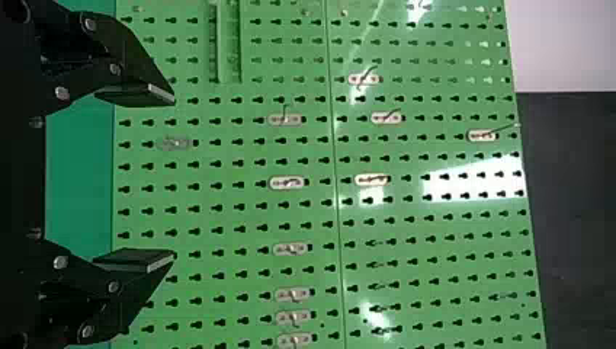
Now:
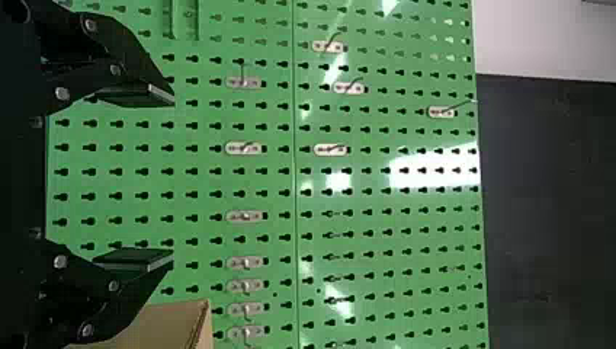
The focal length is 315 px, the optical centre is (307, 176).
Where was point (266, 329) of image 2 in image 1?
out of view
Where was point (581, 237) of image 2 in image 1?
out of view
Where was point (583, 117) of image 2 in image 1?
out of view
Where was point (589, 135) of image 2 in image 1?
out of view
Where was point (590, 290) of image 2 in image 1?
out of view
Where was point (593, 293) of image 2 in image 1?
out of view
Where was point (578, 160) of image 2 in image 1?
out of view
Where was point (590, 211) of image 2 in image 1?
out of view
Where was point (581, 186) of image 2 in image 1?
out of view
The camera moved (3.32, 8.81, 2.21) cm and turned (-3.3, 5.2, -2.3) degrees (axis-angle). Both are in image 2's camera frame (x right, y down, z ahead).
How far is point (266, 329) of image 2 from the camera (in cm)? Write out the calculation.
Match in image 1: out of view, so can't triangulate
Estimated depth ≈ 77.0 cm
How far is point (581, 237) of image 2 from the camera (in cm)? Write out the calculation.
Match in image 1: out of view, so can't triangulate
Estimated depth ≈ 216.4 cm
